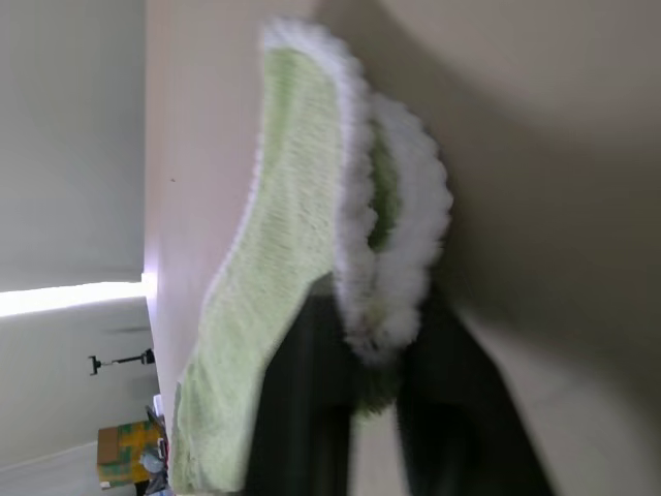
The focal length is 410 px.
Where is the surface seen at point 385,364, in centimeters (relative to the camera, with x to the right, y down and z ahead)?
(1.0, 1.9, 6.7)

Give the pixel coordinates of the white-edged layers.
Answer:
(387, 258)

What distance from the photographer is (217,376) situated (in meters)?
0.234

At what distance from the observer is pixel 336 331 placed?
6.3cm

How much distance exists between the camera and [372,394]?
69 mm

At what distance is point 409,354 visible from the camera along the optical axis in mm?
64

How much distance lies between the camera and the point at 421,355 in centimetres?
6.2

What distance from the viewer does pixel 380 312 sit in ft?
0.226

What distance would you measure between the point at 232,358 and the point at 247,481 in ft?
0.531

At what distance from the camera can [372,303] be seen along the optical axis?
2.76 inches

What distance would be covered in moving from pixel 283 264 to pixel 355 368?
0.092 m

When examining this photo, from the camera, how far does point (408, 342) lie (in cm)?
6.5

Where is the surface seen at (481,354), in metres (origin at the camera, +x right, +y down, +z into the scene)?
(0.024, 0.017, 0.063)

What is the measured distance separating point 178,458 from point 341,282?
306mm

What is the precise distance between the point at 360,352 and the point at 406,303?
0.037 ft
